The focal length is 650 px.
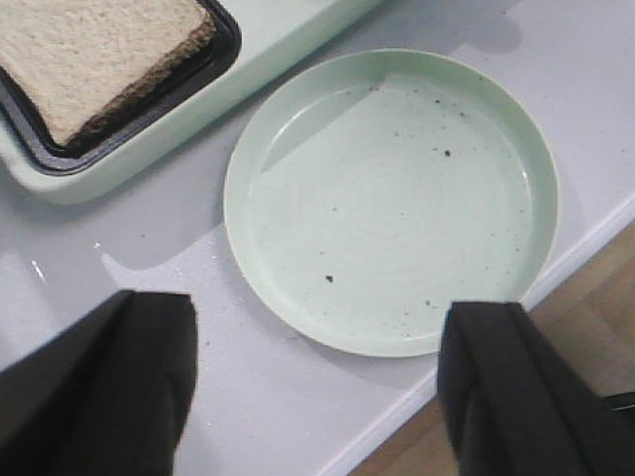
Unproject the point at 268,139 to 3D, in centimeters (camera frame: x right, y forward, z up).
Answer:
(-3.0, 39.4, 5.9)

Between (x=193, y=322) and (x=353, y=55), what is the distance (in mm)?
308

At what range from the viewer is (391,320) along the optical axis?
35.3 centimetres

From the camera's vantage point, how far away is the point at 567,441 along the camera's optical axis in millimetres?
81

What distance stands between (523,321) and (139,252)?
0.316 m

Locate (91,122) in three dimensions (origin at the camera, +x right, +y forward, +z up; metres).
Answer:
(-0.119, 0.343, 0.061)

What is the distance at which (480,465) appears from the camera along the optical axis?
91 millimetres

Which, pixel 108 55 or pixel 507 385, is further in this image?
pixel 108 55

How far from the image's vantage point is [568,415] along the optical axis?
0.085 m

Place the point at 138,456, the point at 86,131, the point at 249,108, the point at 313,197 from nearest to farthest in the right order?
the point at 138,456, the point at 86,131, the point at 313,197, the point at 249,108

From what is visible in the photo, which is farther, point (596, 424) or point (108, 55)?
point (108, 55)

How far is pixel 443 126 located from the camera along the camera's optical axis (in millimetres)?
388

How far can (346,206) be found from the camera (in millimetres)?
378

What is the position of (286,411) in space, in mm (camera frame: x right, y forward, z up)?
(-16, 350, -90)

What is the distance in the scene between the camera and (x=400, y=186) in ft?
1.241

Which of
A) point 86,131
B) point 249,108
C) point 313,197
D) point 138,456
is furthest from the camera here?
point 249,108

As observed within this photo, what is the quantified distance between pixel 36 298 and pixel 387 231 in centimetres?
20.7

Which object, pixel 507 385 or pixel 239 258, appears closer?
pixel 507 385

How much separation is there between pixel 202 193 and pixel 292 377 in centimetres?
12.4

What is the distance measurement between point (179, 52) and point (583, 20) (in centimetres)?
25.2

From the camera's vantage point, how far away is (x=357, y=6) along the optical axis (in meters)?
0.379

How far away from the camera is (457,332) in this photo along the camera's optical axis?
104mm

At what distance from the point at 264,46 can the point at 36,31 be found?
0.402ft
